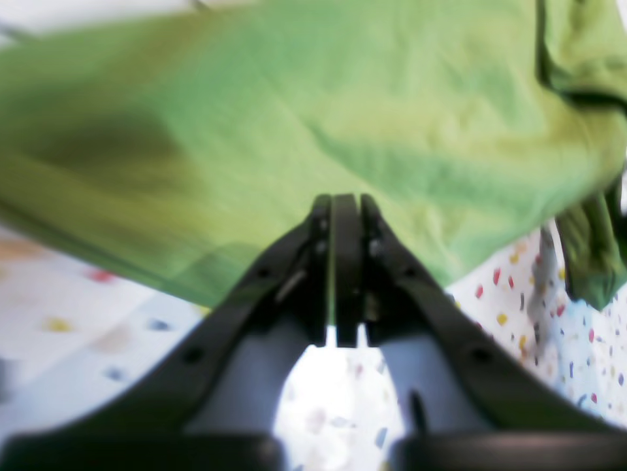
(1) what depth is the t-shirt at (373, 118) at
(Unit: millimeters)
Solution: 190 millimeters.
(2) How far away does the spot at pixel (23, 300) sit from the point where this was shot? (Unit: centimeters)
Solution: 12.2 centimeters.
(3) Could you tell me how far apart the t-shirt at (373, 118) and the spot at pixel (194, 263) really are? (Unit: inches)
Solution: 4.6 inches.
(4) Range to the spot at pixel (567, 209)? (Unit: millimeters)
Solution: 257 millimeters.
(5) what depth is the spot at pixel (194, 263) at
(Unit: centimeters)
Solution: 14.5 centimeters.
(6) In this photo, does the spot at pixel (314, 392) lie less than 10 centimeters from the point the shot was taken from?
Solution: No.
